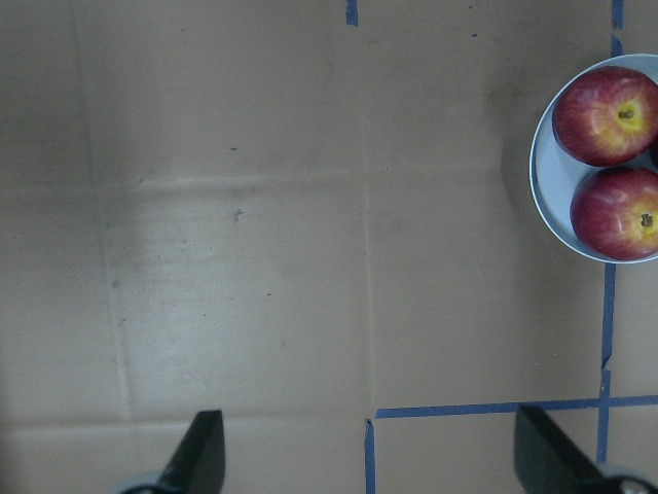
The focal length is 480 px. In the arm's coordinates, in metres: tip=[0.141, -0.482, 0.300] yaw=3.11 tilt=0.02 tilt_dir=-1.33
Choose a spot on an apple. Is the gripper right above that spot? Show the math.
Apple: pixel (607, 112)
Where the gripper would land: (347, 281)
Error right in the image ~ 0.201 m
Error up in the image ~ 0.138 m
Image right, in the arm's axes = (cos(yaw), sin(yaw)) = (cos(3.11), sin(3.11)) = (-1.000, 0.032)
Image up, in the arm's axes = (-sin(yaw), cos(yaw)) = (-0.032, -1.000)
Move = error right * image right + error up * image up = 0.201 * (-1.000, 0.032) + 0.138 * (-0.032, -1.000) = (-0.205, -0.132) m
Goal = tip + move = (0.141, -0.482) + (-0.205, -0.132) = (-0.064, -0.614) m
Length of the move = sqrt((-0.205)**2 + (-0.132)**2) = 0.244 m
Lined up (within 0.02 m)? 0.244 >= 0.02, so no
